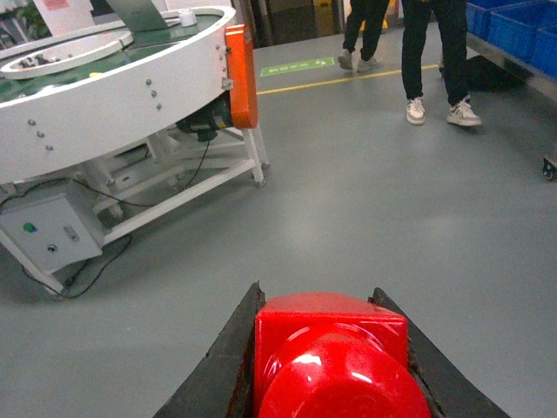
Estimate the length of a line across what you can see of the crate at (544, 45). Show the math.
Actual size ≈ 19.7 cm
Endpoints: (544, 28), (544, 71)
Size in pixels = 71 - 28 = 43 px
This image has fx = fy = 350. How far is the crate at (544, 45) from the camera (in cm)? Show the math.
Depth = focal length × actual size / size in pixels = 350 × 19.7 / 43 = 160.3 cm
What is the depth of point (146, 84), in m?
1.223
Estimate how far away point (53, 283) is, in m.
1.557
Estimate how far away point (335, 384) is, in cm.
6.0
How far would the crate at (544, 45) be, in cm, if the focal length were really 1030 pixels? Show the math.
Depth = focal length × actual size / size in pixels = 1030 × 19.7 / 43 = 471.9 cm
